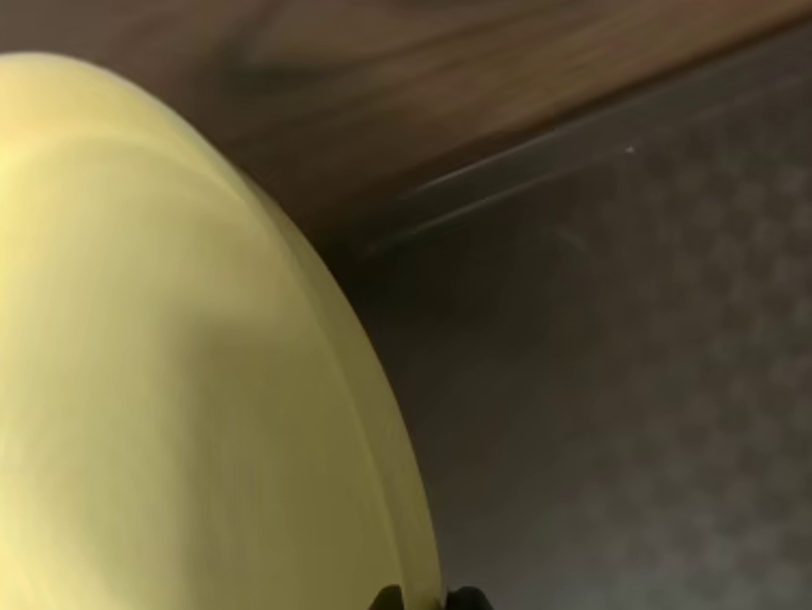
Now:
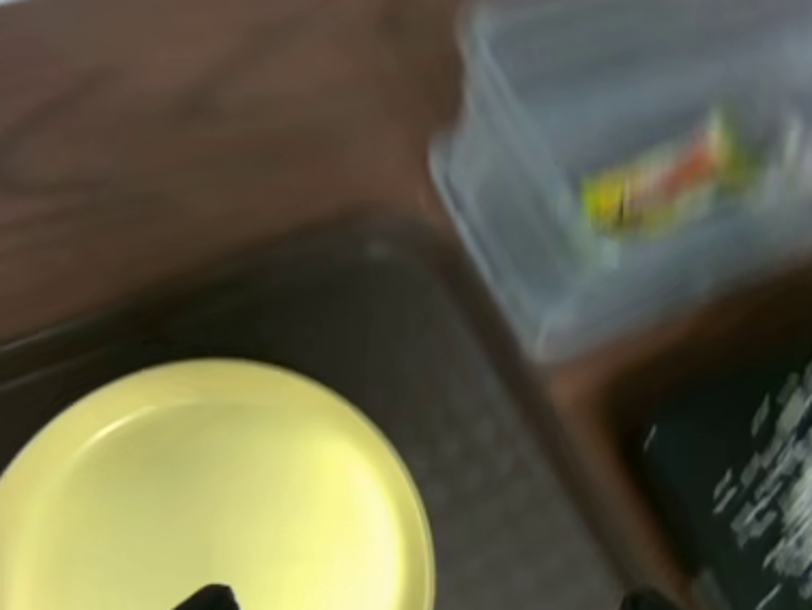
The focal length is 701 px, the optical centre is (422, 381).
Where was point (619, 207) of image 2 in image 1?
out of view
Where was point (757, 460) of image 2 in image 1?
out of view
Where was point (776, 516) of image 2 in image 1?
out of view
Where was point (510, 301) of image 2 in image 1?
out of view
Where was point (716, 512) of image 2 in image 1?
out of view
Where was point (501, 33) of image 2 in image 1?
out of view
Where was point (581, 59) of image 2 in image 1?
out of view
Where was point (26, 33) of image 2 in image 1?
out of view
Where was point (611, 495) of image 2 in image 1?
out of view
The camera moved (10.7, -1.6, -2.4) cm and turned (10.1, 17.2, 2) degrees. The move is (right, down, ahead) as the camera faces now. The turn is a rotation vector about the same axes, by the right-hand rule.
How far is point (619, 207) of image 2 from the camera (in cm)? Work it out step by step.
Same point in image 1: out of view, so can't triangulate
Depth by eye ≈ 37.9 cm
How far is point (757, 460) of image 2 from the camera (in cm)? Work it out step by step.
Same point in image 1: out of view, so can't triangulate
Depth by eye ≈ 36.5 cm
